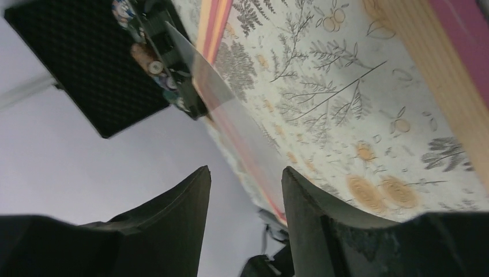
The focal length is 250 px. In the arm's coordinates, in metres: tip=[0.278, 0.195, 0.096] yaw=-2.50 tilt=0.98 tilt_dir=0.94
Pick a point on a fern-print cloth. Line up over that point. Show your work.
Fern-print cloth: pixel (316, 66)
Going straight down, the gripper lands at: (355, 98)
Offset right in the picture ≈ -0.038 m
Offset up in the picture ≈ -0.003 m
Picture right, in the arm's axes = (cos(yaw), sin(yaw)) = (cos(-2.50), sin(-2.50)) = (-0.801, -0.598)
Picture up, in the arm's axes = (-sin(yaw), cos(yaw)) = (0.598, -0.801)
Move = offset right × picture right + offset up × picture up = -0.038 × (-0.801, -0.598) + (-0.003) × (0.598, -0.801) = (0.029, 0.025) m
Target = tip + move = (0.278, 0.195) + (0.029, 0.025) = (0.307, 0.220) m
Length of the move = √(0.029² + 0.025²) = 0.038 m
Lined up already (within 0.02 m)? 0.038 ≥ 0.02, so no
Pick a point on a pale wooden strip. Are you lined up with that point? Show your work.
Pale wooden strip: pixel (412, 15)
Going straight down, the gripper lands at: (355, 98)
Offset right in the picture ≈ 0.006 m
Offset up in the picture ≈ 0.074 m
Picture right, in the arm's axes = (cos(yaw), sin(yaw)) = (cos(-2.50), sin(-2.50)) = (-0.801, -0.598)
Picture up, in the arm's axes = (-sin(yaw), cos(yaw)) = (0.598, -0.801)
Move = offset right × picture right + offset up × picture up = 0.006 × (-0.801, -0.598) + 0.074 × (0.598, -0.801) = (0.039, -0.063) m
Target = tip + move = (0.278, 0.195) + (0.039, -0.063) = (0.317, 0.132) m
Length of the move = √(0.039² + (-0.063)²) = 0.074 m
Lined up (within 0.02 m)? 0.074 ≥ 0.02, so no
